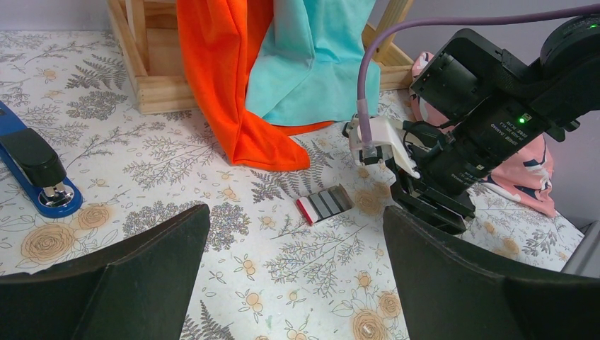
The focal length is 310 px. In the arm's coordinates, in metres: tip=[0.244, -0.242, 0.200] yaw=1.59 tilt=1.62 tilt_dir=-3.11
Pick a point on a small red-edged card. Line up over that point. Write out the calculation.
Small red-edged card: pixel (323, 205)
Going straight down, the gripper lands at: (239, 327)
Gap right in the picture ≈ 0.088 m
Gap up in the picture ≈ 0.153 m
Picture right, in the arm's axes = (cos(yaw), sin(yaw)) = (cos(1.59), sin(1.59)) = (-0.019, 1.000)
Picture up, in the arm's axes = (-sin(yaw), cos(yaw)) = (-1.000, -0.019)
Move = gap right * picture right + gap up * picture up = 0.088 * (-0.019, 1.000) + 0.153 * (-1.000, -0.019) = (-0.155, 0.085) m
Target = tip + move = (0.244, -0.242) + (-0.155, 0.085) = (0.089, -0.157) m
Distance to move = sqrt((-0.155)^2 + 0.085^2) = 0.177 m
Already lined up (within 0.02 m)? 0.177 >= 0.02, so no
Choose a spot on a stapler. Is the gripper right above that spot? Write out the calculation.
Stapler: pixel (27, 155)
Going straight down, the gripper lands at: (239, 327)
Gap right in the picture ≈ -0.206 m
Gap up in the picture ≈ 0.101 m
Picture right, in the arm's axes = (cos(yaw), sin(yaw)) = (cos(1.59), sin(1.59)) = (-0.019, 1.000)
Picture up, in the arm's axes = (-sin(yaw), cos(yaw)) = (-1.000, -0.019)
Move = gap right * picture right + gap up * picture up = -0.206 * (-0.019, 1.000) + 0.101 * (-1.000, -0.019) = (-0.097, -0.208) m
Target = tip + move = (0.244, -0.242) + (-0.097, -0.208) = (0.147, -0.450) m
Distance to move = sqrt((-0.097)^2 + (-0.208)^2) = 0.230 m
Lined up (within 0.02 m)? 0.230 >= 0.02, so no
